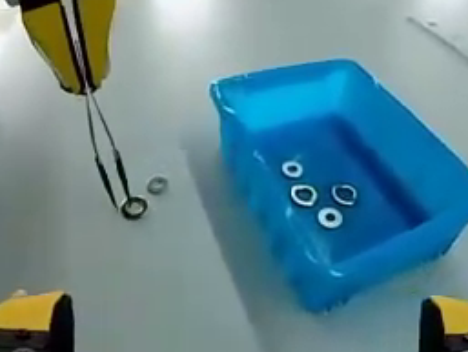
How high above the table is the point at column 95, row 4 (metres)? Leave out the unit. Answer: 0.134
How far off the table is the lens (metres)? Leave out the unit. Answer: 0.197
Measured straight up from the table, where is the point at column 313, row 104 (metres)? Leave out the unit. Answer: 0.019
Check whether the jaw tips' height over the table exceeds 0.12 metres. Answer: No
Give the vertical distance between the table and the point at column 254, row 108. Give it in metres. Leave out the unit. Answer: 0.026
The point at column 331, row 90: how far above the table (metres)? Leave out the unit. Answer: 0.028
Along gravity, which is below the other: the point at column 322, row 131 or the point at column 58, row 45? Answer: point at column 322, row 131
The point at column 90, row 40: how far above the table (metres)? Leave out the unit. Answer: 0.120
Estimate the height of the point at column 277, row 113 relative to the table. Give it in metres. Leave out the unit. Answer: 0.017
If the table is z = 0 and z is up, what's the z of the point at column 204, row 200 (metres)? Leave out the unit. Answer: 0.000
